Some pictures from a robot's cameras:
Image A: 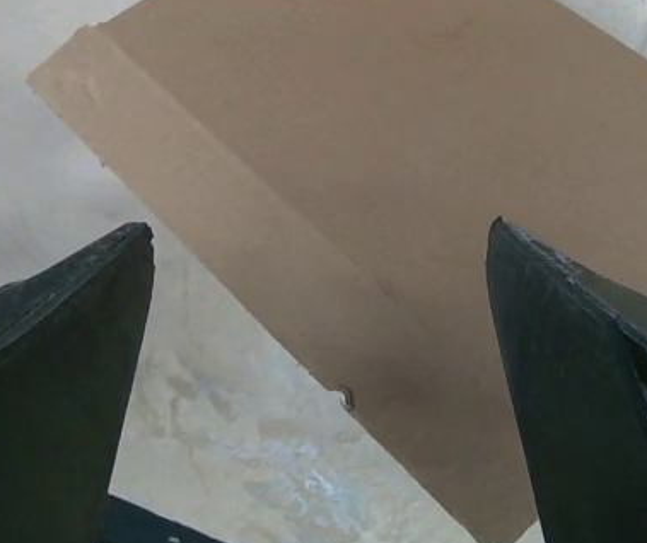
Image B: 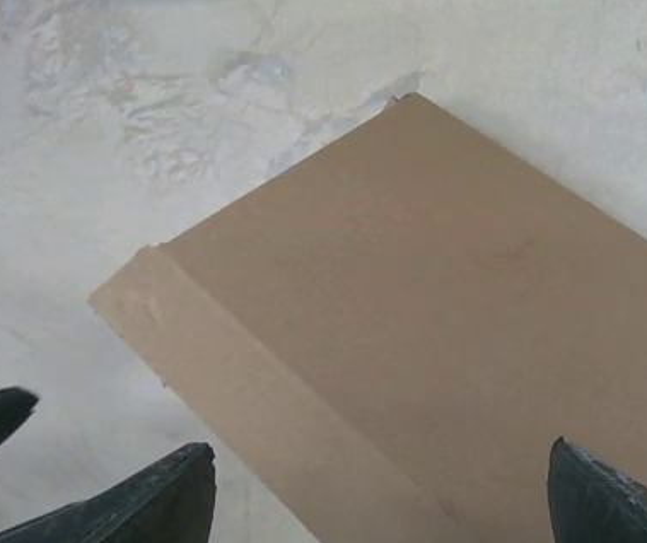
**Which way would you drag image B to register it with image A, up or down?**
Up

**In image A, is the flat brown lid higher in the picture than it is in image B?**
Yes

